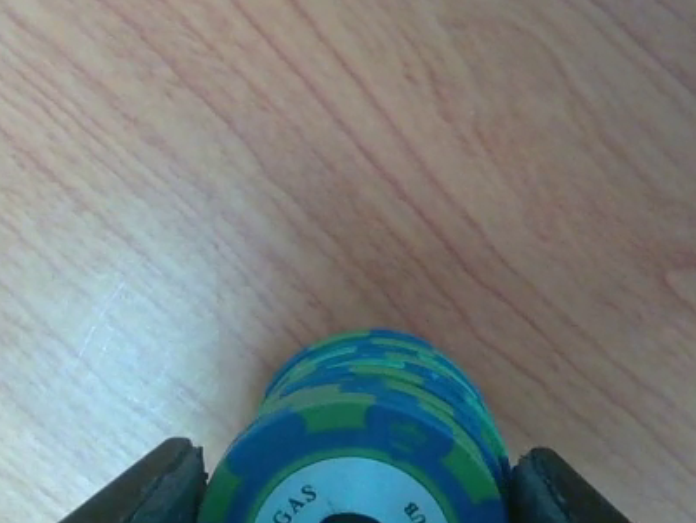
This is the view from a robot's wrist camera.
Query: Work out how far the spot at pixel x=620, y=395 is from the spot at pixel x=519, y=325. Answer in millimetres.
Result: 21 millimetres.
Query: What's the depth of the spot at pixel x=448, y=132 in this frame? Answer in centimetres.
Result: 10.7 centimetres.
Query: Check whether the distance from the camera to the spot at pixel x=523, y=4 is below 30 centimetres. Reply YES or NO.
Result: YES.
